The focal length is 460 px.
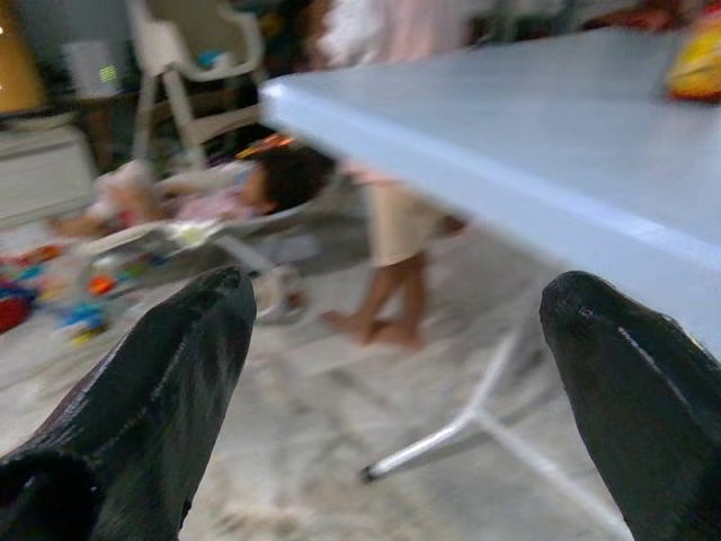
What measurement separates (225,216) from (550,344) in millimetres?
1138

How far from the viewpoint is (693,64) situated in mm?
409

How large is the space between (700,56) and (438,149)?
0.273 metres

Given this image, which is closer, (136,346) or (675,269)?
(136,346)

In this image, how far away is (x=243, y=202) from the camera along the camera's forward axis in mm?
1229

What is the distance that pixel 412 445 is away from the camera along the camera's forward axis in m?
0.894

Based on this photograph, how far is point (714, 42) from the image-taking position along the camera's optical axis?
0.395 meters

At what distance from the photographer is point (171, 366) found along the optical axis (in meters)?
0.064

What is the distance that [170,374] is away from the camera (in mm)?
63

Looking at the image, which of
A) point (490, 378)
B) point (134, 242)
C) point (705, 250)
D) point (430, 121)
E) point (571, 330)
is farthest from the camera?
point (134, 242)

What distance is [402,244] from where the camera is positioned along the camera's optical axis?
916 mm

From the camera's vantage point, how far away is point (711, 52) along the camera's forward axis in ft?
1.305

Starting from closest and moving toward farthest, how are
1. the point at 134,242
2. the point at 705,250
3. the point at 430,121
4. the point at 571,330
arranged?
the point at 571,330
the point at 705,250
the point at 430,121
the point at 134,242

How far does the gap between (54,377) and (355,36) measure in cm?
103.5

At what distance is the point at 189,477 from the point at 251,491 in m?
0.904

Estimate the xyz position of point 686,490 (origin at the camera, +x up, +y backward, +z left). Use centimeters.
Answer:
(-3.0, -6.2, -4.4)

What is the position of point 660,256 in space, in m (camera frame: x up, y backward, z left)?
(0.005, -0.236, -0.158)

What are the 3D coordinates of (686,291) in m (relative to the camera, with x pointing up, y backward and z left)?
(-0.013, -0.230, -0.167)

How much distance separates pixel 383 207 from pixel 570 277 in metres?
0.798

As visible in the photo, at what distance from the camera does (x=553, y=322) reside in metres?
0.097

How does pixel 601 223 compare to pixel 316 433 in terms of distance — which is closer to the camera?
pixel 601 223

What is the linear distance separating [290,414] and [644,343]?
1005 mm

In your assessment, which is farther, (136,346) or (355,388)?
(355,388)
